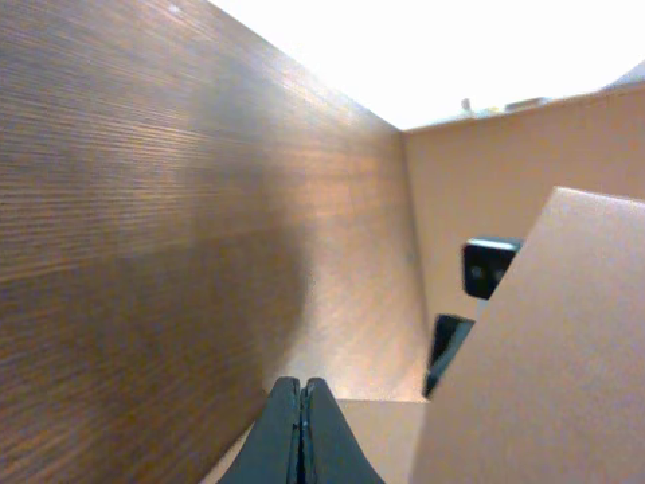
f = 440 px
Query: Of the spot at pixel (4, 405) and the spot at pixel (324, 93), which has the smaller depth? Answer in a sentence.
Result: Of the spot at pixel (4, 405) and the spot at pixel (324, 93), the lower depth value goes to the spot at pixel (4, 405).
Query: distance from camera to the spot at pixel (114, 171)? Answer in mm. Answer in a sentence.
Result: The spot at pixel (114, 171) appears at a camera distance of 184 mm.
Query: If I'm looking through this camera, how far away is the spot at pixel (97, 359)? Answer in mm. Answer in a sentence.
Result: In this image, the depth of the spot at pixel (97, 359) is roughly 164 mm.
